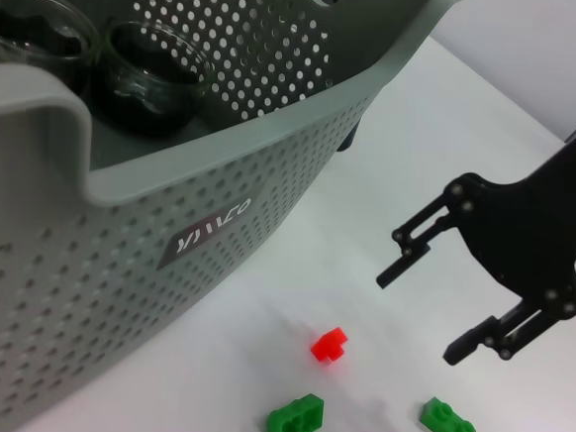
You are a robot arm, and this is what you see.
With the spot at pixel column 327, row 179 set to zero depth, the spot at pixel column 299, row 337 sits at -134 mm.
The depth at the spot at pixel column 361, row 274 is 426 mm.
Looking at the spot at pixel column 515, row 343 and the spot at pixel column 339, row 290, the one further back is the spot at pixel column 339, row 290.
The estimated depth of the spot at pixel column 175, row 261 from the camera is 227 mm.
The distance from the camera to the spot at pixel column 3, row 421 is 215 mm.
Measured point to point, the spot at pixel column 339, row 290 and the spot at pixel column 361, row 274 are 30 mm apart.
